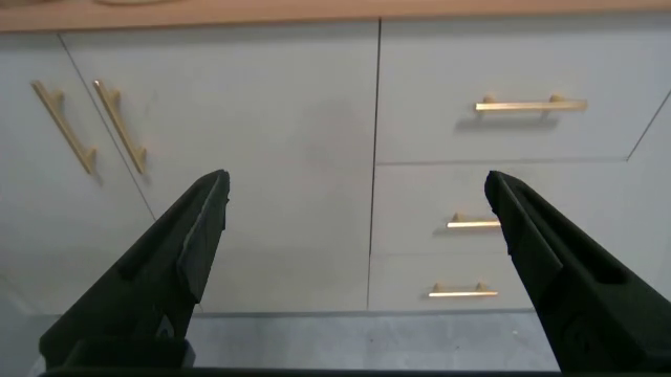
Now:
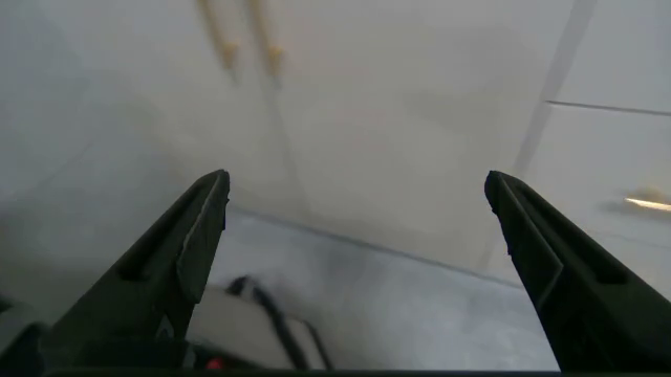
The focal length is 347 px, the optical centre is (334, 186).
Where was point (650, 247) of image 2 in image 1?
[470, 253]
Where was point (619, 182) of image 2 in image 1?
[435, 211]
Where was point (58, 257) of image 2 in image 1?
out of view
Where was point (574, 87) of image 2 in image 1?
[386, 150]
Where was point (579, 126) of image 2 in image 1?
[398, 176]
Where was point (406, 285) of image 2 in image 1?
[309, 344]
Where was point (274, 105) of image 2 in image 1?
[145, 199]
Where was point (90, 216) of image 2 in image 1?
out of view
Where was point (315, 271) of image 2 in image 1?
[215, 360]
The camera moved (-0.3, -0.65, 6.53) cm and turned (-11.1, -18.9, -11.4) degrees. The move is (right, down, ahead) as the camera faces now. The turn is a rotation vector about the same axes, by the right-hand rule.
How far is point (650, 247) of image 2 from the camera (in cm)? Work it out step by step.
Match in image 1: (470, 253)
Lens distortion: small
Corrected for the turn = (470, 253) rotated by (11.1, 18.9, 11.4) degrees = (607, 234)
Disparity in x = 607 - 650 = -43 px
Pixels from centre = 607 - 334 = 273 px
Depth = (focal length * move right - pixels from centre * move ahead) / disparity = (347 * (-0.3) - 273 * 6.53) / (-43) = (-104.1 - 1782.69) / (-43) = -1886.79 / (-43) = 43.9 cm
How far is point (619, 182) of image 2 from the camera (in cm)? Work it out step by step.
Match in image 1: (435, 211)
Lens distortion: small
Corrected for the turn = (435, 211) rotated by (11.1, 18.9, 11.4) degrees = (576, 178)
Disparity in x = 576 - 619 = -43 px
Pixels from centre = 576 - 334 = 242 px
Depth = (focal length * move right - pixels from centre * move ahead) / disparity = (347 * (-0.3) - 242 * 6.53) / (-43) = (-104.1 - 1580.26) / (-43) = -1684.36 / (-43) = 39.2 cm
